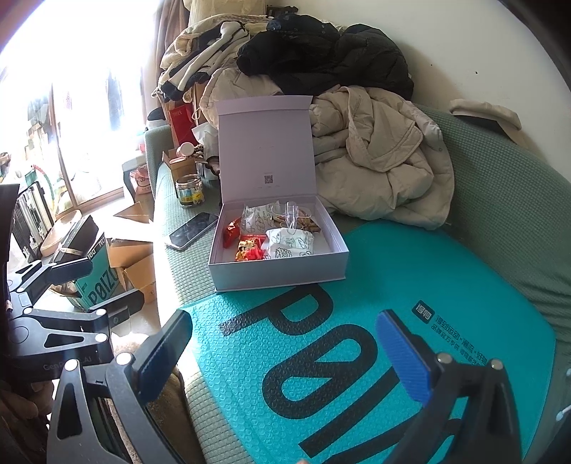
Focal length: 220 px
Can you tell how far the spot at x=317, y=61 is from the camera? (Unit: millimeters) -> 515 mm from the camera.
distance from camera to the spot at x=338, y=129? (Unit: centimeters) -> It's roughly 52.4 cm from the lens.
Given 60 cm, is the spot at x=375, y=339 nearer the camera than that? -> Yes
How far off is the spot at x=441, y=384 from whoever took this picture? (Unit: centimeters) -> 4.9 cm.
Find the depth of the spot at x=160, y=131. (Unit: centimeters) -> Somewhere near 100.5 cm.
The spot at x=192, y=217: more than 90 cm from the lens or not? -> No
